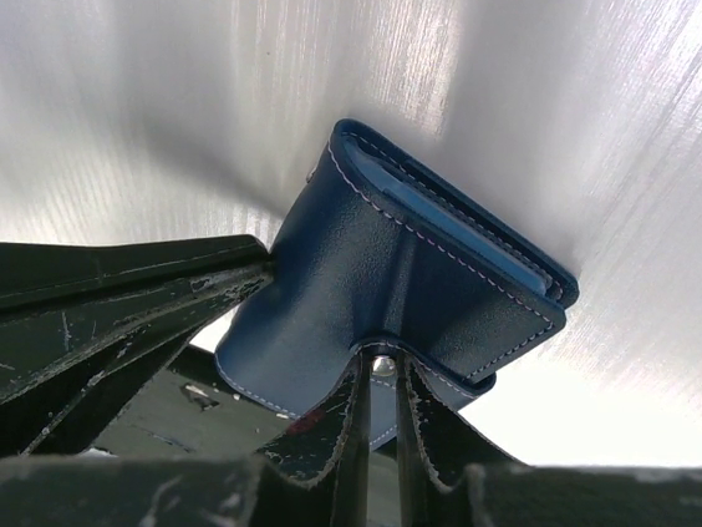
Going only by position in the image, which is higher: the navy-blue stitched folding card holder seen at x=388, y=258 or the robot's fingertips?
the navy-blue stitched folding card holder seen at x=388, y=258
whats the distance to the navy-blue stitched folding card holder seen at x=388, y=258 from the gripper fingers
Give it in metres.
0.048 m
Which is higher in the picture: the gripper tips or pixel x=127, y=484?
the gripper tips
